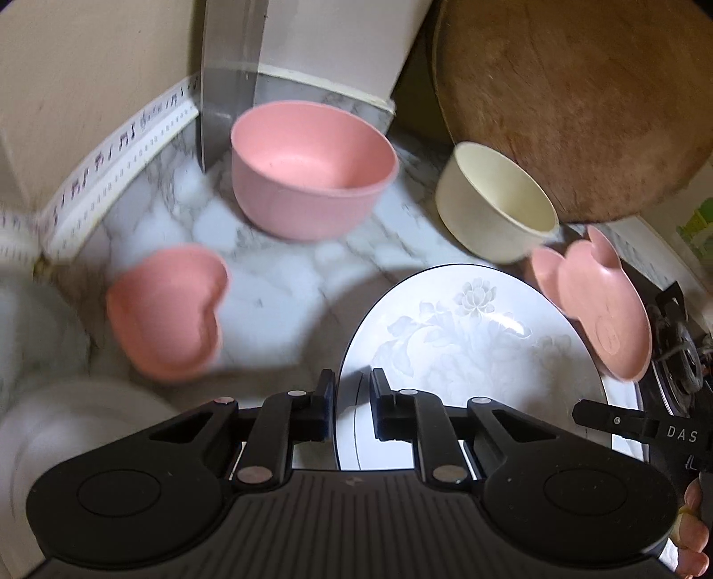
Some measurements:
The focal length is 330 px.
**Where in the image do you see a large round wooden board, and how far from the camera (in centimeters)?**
(579, 98), 21.5 centimeters

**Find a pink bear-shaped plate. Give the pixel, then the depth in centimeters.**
(597, 307), 31.1 centimeters

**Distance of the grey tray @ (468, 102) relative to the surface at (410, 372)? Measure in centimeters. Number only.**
Can't see any grey tray.

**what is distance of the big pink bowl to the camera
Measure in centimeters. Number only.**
26.0

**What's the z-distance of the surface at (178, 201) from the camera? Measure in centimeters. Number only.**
21.2

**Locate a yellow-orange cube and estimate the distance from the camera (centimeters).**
No yellow-orange cube in view.

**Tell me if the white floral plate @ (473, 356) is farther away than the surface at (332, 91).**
No.

